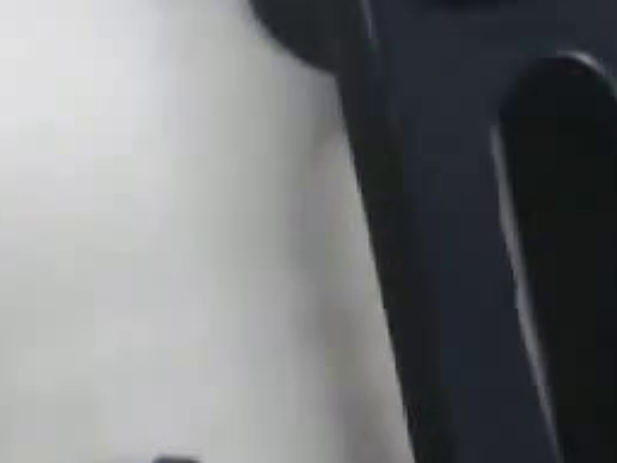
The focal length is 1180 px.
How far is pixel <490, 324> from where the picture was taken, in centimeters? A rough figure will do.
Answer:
13 cm.
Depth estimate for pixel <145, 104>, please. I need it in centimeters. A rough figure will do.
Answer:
14 cm.
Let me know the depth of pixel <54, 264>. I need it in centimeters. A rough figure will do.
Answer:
13 cm.
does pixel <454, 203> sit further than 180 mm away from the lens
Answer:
Nope.
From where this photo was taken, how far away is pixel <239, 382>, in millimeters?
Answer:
141 mm.
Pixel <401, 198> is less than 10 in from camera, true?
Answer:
Yep.
